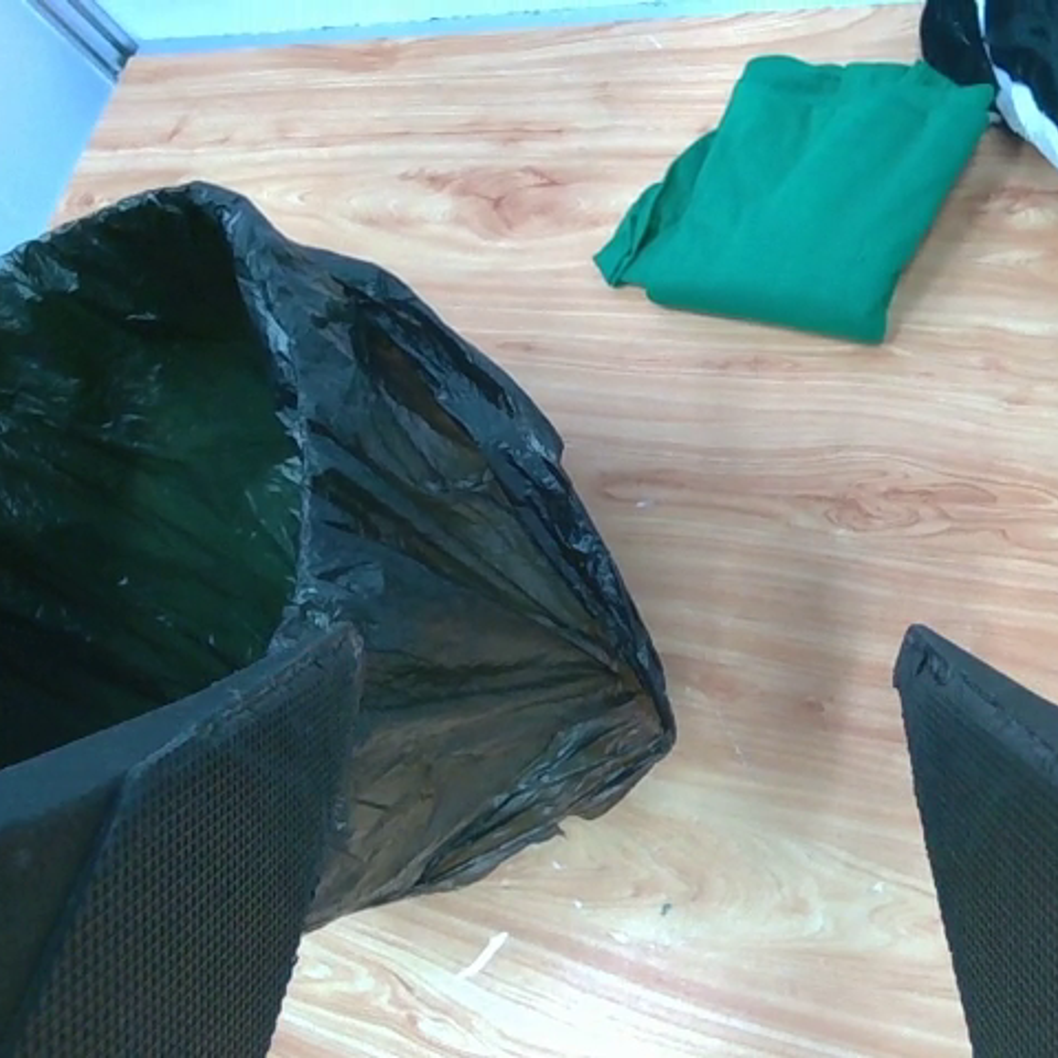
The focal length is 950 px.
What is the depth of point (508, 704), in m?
0.29
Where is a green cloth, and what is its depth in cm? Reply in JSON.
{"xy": [772, 236], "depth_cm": 50.8}
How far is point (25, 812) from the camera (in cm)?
7.6
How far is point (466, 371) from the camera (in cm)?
32.7
